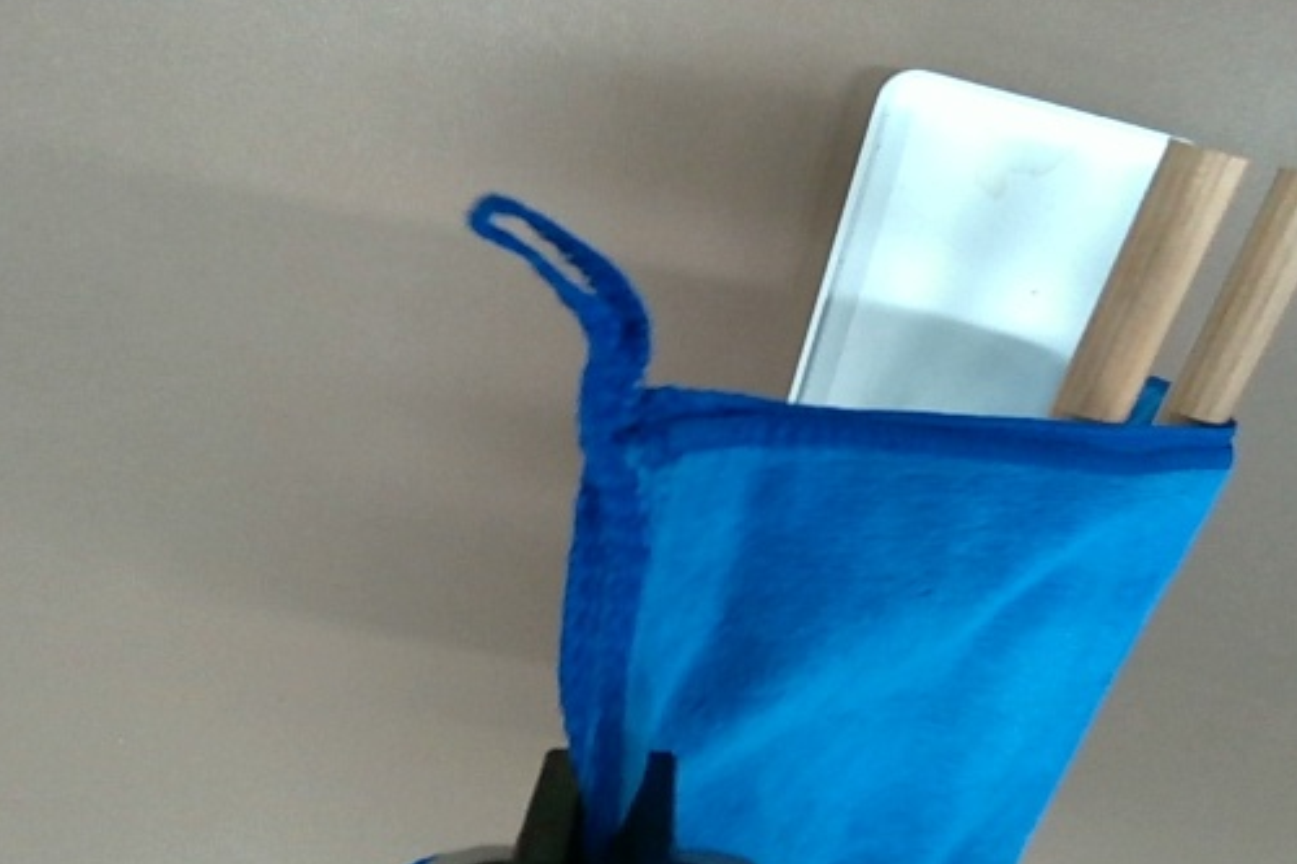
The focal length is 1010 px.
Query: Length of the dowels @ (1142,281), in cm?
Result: around 5.5 centimetres
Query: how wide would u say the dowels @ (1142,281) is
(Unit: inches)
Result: I'd put it at 0.6 inches.
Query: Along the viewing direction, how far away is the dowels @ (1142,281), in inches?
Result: Looks like 7.9 inches.
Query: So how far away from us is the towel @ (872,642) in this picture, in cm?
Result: 21.7 centimetres from the camera.
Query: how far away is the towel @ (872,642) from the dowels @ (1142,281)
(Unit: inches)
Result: Somewhere around 3.6 inches.
